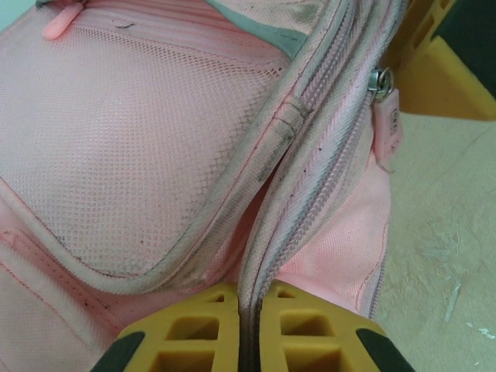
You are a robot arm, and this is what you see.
- Determine the left-right offset of the metal zipper slider at column 60, row 22 from the fingertips. (Unit: cm) No need to be exact.
- left by 10 centimeters
- How much more must the gripper move forward for its fingers to be level with the metal zipper slider at column 60, row 22? (Unit: cm) No need to be exact.
- approximately 12 centimeters
- Specify the displacement of the fingertips to the backpack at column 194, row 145, resolved along the gripper's left-right, up-down and forward-back axes. (Unit: cm) No need to be exact.
- left by 2 centimeters, up by 4 centimeters, forward by 3 centimeters
- Specify the displacement of the fingertips to the teal strip, resolved along the gripper's left-right, up-down and forward-back axes. (Unit: cm) No need to be exact.
- right by 1 centimeter, up by 7 centimeters, forward by 4 centimeters
- Quick one: in the hand's frame, is the metal zipper slider at column 60, row 22 up or down from the tool line, and how far? (Unit: cm) No need to be exact.
- up by 8 centimeters
